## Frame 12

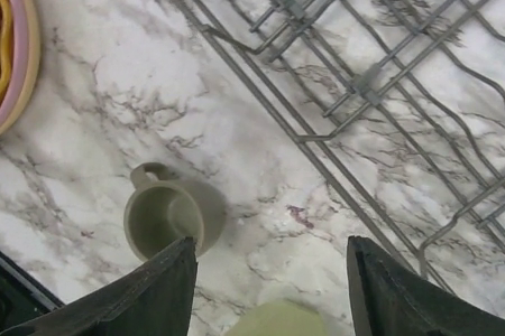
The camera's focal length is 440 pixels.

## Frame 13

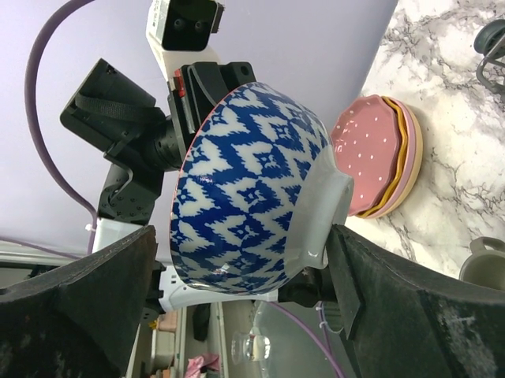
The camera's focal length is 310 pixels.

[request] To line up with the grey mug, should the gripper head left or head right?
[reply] right
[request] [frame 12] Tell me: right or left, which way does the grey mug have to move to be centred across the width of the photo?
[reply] right
